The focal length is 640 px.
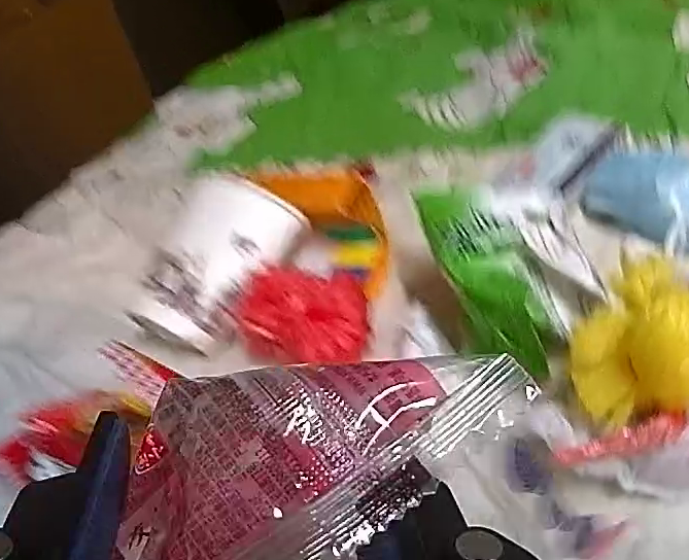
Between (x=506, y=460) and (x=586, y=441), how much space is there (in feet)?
0.129

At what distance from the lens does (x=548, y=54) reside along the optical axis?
46.6 cm

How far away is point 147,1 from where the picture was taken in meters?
1.049

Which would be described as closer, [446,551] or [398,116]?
[446,551]

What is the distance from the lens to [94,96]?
0.967m

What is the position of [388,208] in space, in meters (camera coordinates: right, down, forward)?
(0.026, -0.041, 0.362)

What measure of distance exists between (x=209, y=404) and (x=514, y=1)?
2.125 ft

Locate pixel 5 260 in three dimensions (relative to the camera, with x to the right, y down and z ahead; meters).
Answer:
(-0.276, -0.015, 0.469)

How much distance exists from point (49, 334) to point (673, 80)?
45.9cm

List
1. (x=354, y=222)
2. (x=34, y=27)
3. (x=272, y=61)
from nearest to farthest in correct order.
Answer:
(x=354, y=222) < (x=272, y=61) < (x=34, y=27)

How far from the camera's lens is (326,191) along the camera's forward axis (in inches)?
11.91

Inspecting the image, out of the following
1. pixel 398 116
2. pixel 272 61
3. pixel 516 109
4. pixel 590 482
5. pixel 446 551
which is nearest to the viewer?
pixel 446 551

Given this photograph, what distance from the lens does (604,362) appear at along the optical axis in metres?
0.181

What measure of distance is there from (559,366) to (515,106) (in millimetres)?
261

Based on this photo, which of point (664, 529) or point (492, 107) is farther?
point (492, 107)

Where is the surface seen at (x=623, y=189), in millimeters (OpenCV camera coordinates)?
(131, -40, 274)

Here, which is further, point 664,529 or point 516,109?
point 516,109

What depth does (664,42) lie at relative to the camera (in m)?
0.448

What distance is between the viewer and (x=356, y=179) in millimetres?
294

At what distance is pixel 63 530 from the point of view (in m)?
0.075

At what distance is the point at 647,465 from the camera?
0.179m

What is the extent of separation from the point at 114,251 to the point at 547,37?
0.390 metres

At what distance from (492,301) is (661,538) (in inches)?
3.92
